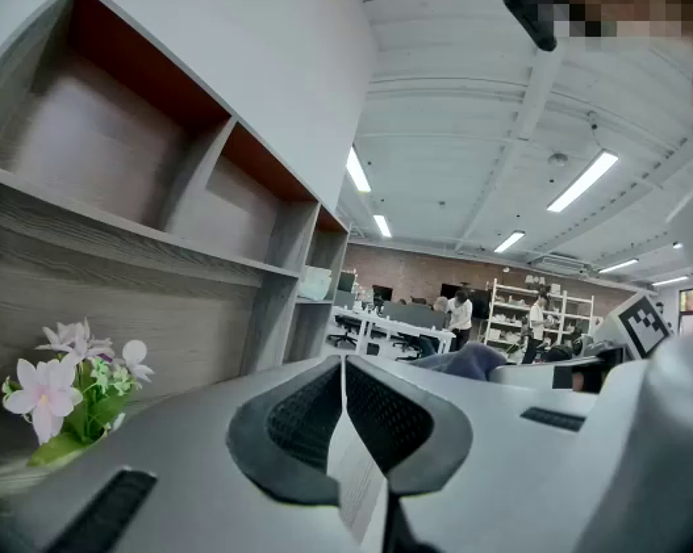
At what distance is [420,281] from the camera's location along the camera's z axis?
4908mm

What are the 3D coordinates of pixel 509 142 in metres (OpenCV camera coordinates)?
(1.838, -1.452, 1.552)

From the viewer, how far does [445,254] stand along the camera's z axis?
4.754 meters

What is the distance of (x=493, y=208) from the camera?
2928mm

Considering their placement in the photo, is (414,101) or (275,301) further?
(414,101)

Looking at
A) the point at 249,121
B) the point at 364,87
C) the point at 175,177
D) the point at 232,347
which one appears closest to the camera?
the point at 175,177

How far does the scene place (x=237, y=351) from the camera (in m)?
0.500

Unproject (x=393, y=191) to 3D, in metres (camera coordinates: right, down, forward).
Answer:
(0.843, -1.503, 3.254)

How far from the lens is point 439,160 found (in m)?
2.248

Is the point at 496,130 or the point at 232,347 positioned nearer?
the point at 232,347

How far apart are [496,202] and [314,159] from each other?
346.7cm

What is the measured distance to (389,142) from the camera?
7.038 ft

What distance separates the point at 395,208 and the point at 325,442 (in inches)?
162.73

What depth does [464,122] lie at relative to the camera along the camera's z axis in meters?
1.577

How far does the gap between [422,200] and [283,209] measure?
3.402 m

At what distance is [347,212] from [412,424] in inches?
180.37

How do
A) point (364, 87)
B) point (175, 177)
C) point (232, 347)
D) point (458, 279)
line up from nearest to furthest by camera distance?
point (175, 177) < point (232, 347) < point (364, 87) < point (458, 279)

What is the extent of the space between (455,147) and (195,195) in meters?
2.732

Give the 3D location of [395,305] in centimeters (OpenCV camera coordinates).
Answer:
(67.4, 40.8, 271.9)

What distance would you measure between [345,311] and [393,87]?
2731 mm

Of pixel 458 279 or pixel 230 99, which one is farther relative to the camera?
pixel 458 279

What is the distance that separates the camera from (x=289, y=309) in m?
0.495

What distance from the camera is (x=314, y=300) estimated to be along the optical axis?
1.919 ft
